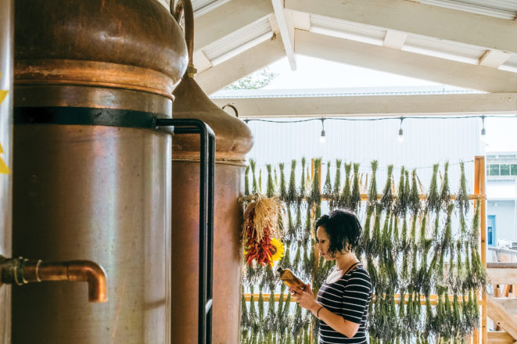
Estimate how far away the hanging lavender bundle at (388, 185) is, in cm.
521.1
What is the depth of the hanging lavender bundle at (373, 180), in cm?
522.3
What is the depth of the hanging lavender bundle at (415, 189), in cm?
518.0
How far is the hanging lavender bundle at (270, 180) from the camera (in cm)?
536.3
